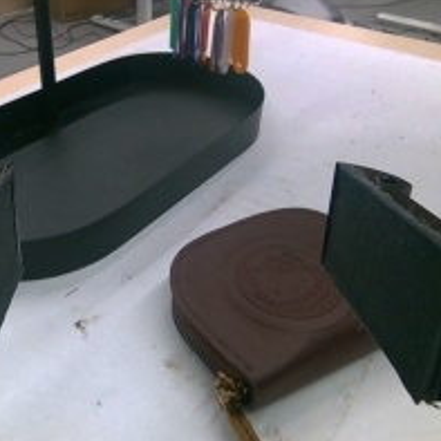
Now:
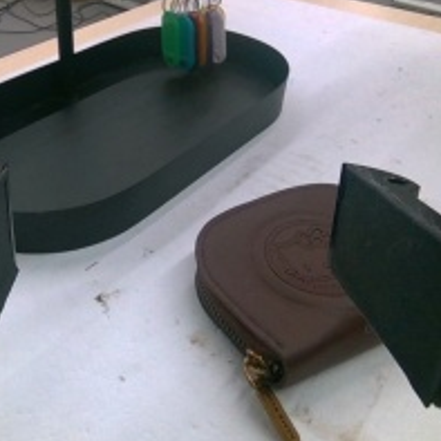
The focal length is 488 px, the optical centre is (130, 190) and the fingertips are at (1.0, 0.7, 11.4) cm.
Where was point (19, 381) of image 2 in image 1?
out of view
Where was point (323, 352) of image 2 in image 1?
[290, 375]
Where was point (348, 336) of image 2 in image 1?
[314, 359]
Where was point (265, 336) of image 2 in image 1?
[235, 360]
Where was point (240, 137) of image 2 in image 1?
[219, 161]
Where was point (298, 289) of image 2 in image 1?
[268, 313]
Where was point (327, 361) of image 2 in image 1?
[295, 383]
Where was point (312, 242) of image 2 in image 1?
[281, 267]
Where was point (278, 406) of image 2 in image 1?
[249, 427]
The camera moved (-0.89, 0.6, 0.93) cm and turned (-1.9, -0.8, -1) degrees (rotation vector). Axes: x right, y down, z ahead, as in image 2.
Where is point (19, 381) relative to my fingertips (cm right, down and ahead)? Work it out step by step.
Match in image 1: out of view, so can't triangulate
Estimated depth ≈ 20.6 cm
Right of the camera = (x - centre x) × depth / focal length = (19 - 130) × 20.6 / 488 = -4.7 cm
Down from the camera = (y - centre y) × depth / focal length = (381 - 190) × 20.6 / 488 = 8.1 cm
Offset = (right, down, depth) - fingertips = (-4.7, 8.1, 20.6) - (1.0, 0.7, 11.4) = (-5.7, 7.4, 9.2) cm
If I closed now, would that point be between the fingertips? no
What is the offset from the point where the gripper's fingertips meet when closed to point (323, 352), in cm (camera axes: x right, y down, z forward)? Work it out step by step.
Match in image 1: (290, 375)
Lens distortion: small
With the camera's turn undone = (290, 375) rotated by (1.9, 0.8, 1) degrees = (293, 360)
Disparity in x = 293 - 323 = -30 px
Pixels from centre = 293 - 130 = 163 px
Depth = (focal length × move right - pixels from centre × move ahead) / disparity = (488 × (-0.89) - 163 × 0.93) / (-30) = (-434.32 - 151.59) / (-30) = -585.91 / (-30) = 19.5 cm
Right of the camera = (x - centre x) × depth / focal length = (323 - 130) × 19.5 / 488 = 7.7 cm
Down from the camera = (y - centre y) × depth / focal length = (352 - 190) × 19.5 / 488 = 6.5 cm
Offset = (right, down, depth) - fingertips = (7.7, 6.5, 19.5) - (1.0, 0.7, 11.4) = (6.7, 5.8, 8.1) cm
If I closed now, would that point be between the fingertips? no
